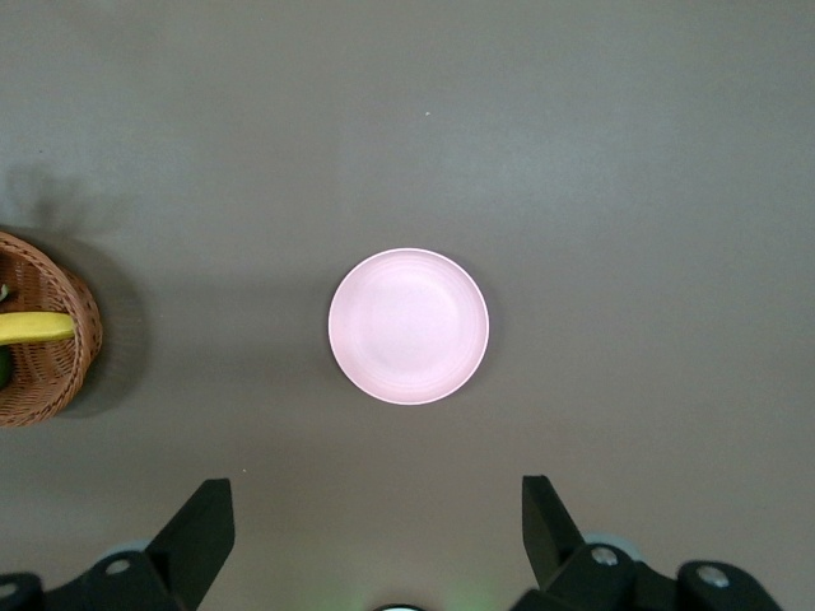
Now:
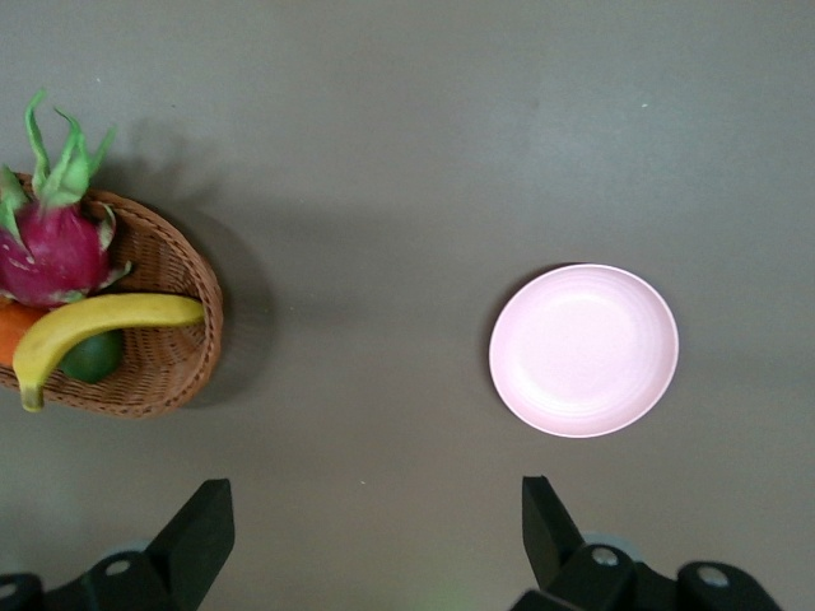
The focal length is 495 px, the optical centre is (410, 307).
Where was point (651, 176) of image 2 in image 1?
[444, 171]
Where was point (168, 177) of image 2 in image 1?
[42, 212]
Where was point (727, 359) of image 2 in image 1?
[540, 322]
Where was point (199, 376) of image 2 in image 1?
[73, 380]
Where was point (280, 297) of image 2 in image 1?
[151, 307]
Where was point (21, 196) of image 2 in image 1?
out of view
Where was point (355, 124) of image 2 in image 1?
[195, 152]
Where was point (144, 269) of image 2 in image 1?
[27, 293]
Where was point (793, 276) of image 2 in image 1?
[579, 244]
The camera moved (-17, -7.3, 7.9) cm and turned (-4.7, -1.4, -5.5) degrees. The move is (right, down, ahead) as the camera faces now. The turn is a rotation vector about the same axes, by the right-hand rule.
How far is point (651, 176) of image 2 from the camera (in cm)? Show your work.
In image 1: (444, 171)
Lens distortion: small
With the camera's turn undone = (444, 171) rotated by (4.7, 1.4, 5.5) degrees = (472, 131)
Shift in x = 472 − 651 = -179 px
Pixels from centre = 472 − 410 = 62 px
Depth = (focal length × move right − pixels from centre × move ahead) / shift = (495 × (-17) − 62 × 7.9) / (-179) = (-8415 − 489.8) / (-179) = -8904.8 / (-179) = 49.7 cm
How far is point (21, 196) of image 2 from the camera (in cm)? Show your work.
In image 1: out of view, so can't triangulate
Estimated depth ≈ 46.7 cm
